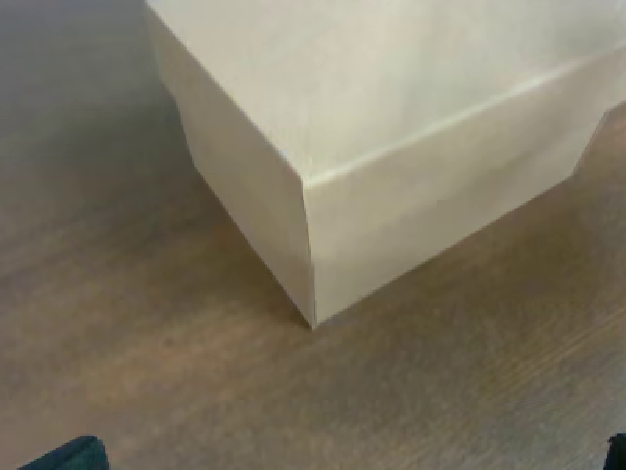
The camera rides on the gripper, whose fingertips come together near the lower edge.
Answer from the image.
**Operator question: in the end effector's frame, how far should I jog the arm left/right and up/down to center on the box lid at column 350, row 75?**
You'd move 0.4 centimetres left and 5.8 centimetres up.

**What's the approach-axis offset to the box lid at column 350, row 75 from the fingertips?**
Around 13.7 centimetres to go.

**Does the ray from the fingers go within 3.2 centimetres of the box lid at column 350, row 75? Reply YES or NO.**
NO

